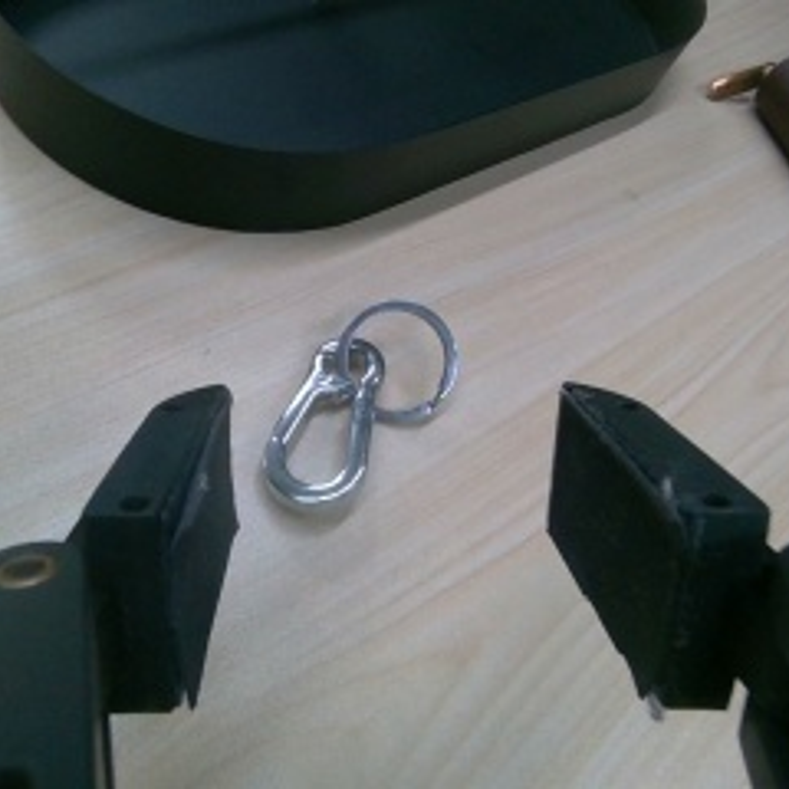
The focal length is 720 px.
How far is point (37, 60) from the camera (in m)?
0.17
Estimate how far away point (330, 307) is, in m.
0.19
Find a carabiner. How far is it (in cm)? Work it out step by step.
Location: (327, 389)
Opposite edges: (284, 416), (368, 431)
Size in pixels = sqrt((368 - 284)**2 + (431 - 416)**2) = 85 px
True size ~ 2.0 cm
Depth = focal length * true size / size in pixels = 720 * 2.0 / 85 = 16.9 cm
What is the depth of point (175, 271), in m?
0.18
